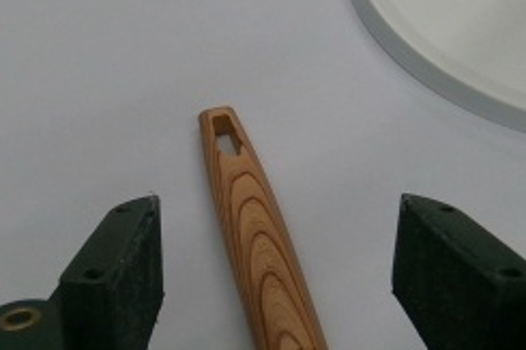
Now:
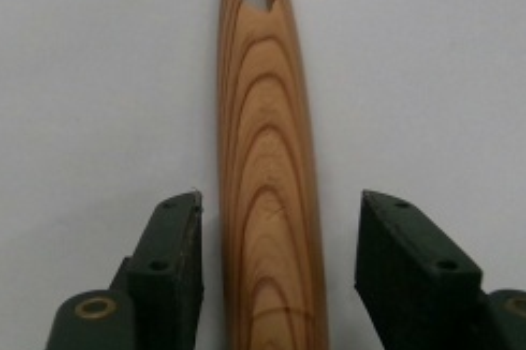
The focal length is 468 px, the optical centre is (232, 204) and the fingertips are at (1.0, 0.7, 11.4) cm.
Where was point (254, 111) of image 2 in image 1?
[247, 224]
